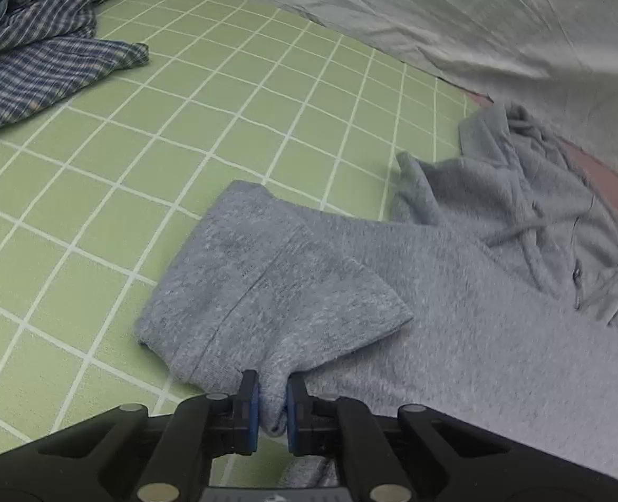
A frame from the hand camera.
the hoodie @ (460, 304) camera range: 20.5 centimetres
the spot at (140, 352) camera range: 16.0 centimetres
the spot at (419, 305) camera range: 19.3 centimetres
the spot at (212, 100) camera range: 26.3 centimetres
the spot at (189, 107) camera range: 25.2 centimetres
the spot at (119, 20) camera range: 29.7 centimetres
